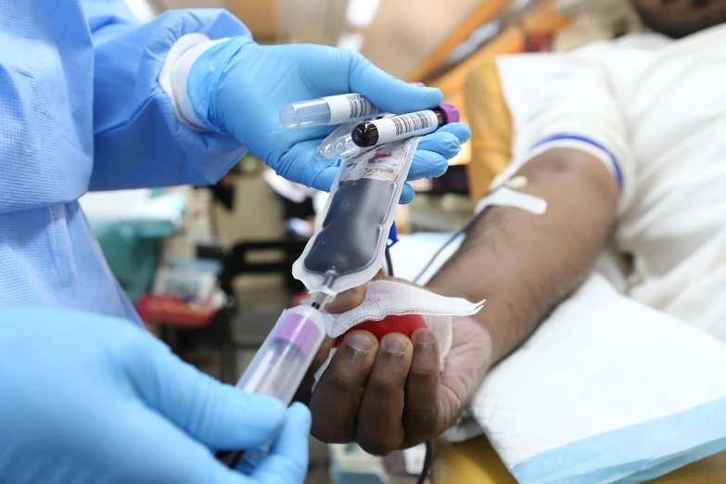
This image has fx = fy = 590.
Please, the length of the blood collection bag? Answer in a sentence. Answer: Lengthwise, the blood collection bag comes in at around 10.2 cm.
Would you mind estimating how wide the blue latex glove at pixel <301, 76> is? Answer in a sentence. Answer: Side to side, the width of the blue latex glove at pixel <301, 76> is about 10.1 cm.
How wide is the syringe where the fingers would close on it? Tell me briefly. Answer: The width across the syringe works out to 2.7 cm.
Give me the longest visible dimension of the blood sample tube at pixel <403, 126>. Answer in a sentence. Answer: The span of the blood sample tube at pixel <403, 126> along its longest direction is 6.9 cm.
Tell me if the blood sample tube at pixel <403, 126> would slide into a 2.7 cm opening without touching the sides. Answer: yes
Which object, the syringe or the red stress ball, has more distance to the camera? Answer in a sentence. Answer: Comparing the syringe with the red stress ball, the object at greater depth is the red stress ball.
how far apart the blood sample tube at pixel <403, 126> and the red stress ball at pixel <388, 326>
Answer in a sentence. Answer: The distance of the blood sample tube at pixel <403, 126> from the red stress ball at pixel <388, 326> is about 12.5 cm.
